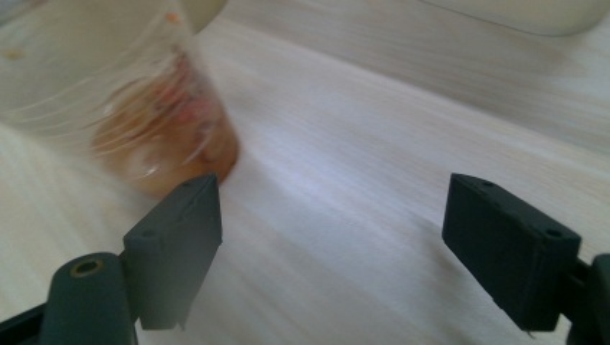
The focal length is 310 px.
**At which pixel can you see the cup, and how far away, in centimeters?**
(143, 108), 10.5 cm

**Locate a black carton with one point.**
I don't see any black carton in this image.

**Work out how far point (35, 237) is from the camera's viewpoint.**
approximately 15.1 cm

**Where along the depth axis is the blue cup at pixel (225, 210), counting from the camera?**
No blue cup in view, so I can't say.

